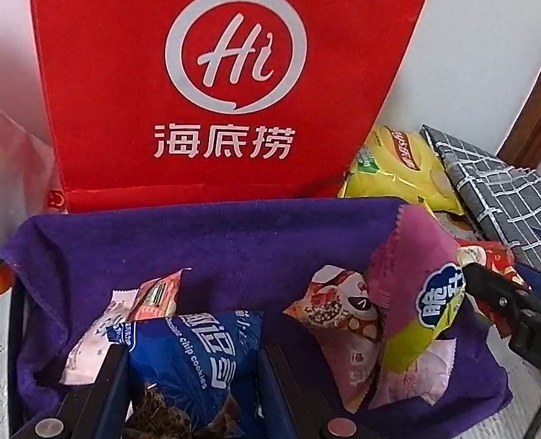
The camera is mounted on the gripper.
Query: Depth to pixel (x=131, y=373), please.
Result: ~100 mm
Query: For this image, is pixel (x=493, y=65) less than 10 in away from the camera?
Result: nope
